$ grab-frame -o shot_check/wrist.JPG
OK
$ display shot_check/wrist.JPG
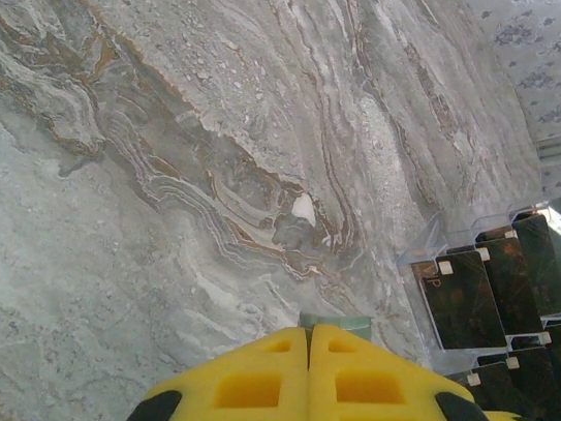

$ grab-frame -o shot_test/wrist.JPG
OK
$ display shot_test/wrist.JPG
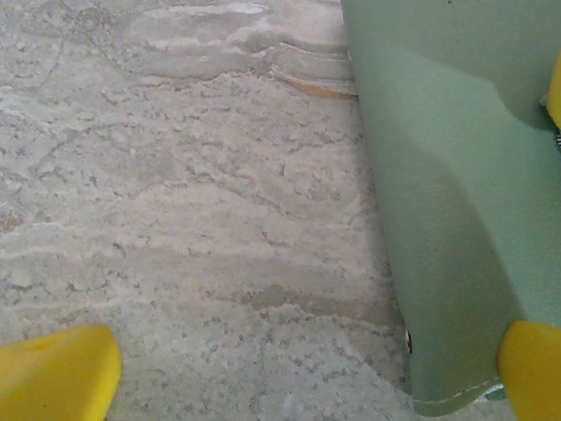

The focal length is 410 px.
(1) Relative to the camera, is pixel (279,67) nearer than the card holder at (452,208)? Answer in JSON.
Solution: {"answer": false}
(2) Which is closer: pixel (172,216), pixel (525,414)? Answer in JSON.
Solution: {"answer": "pixel (525,414)"}
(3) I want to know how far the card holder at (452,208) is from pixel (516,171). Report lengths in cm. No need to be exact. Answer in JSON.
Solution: {"answer_cm": 2}
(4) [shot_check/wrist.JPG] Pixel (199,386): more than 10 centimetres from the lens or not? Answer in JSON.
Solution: {"answer": false}
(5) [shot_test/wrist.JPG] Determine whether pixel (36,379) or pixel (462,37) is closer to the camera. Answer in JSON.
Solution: {"answer": "pixel (36,379)"}
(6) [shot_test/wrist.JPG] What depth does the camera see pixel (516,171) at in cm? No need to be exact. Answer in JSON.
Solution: {"answer_cm": 9}
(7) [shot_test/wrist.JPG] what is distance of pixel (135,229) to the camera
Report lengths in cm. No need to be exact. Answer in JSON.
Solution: {"answer_cm": 10}
